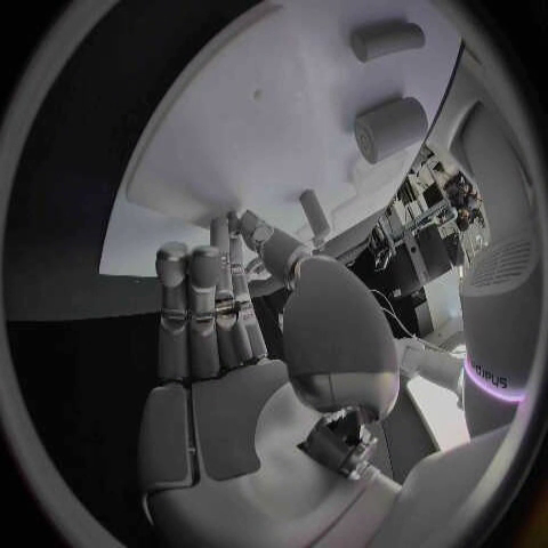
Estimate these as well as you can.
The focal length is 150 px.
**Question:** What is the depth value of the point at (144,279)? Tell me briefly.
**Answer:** Relative to the camera, the point at (144,279) sits at a depth of 7.2 in.

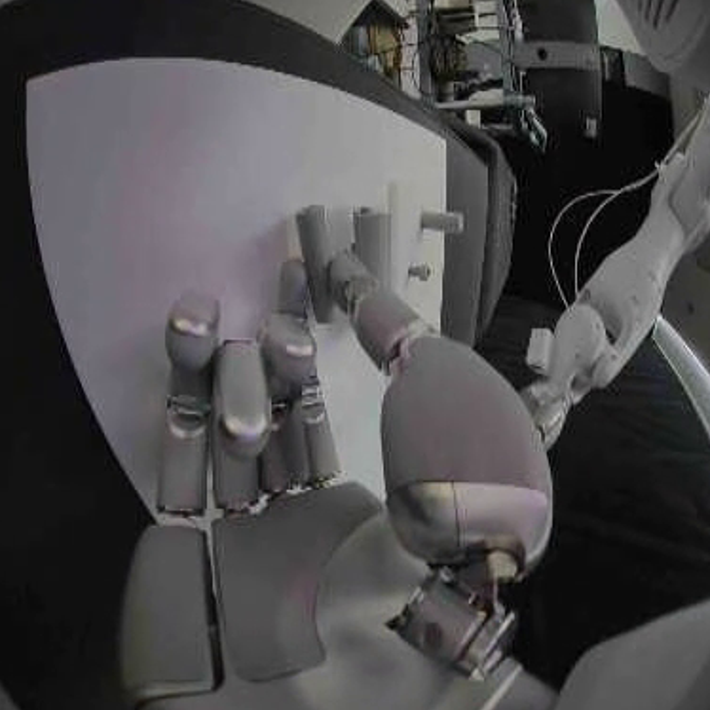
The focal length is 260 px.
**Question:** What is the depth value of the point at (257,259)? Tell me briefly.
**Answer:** Relative to the camera, the point at (257,259) sits at a depth of 4.6 in.

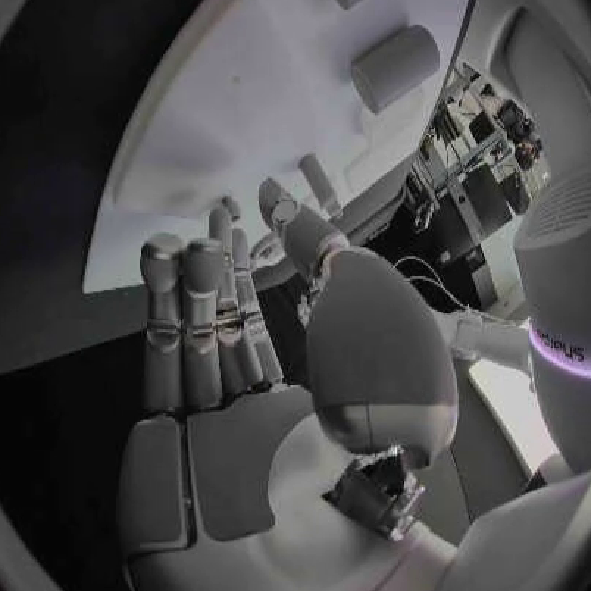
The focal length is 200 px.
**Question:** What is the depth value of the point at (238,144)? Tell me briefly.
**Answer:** Relative to the camera, the point at (238,144) sits at a depth of 4.2 in.

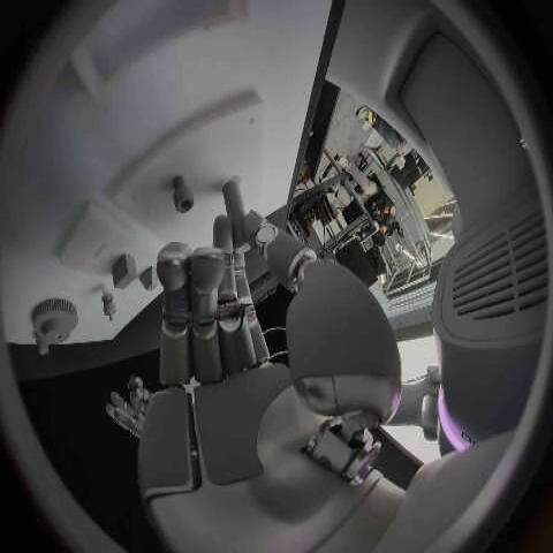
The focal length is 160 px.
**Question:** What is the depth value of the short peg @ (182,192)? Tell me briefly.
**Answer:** Relative to the camera, the short peg @ (182,192) sits at a depth of 3.4 in.

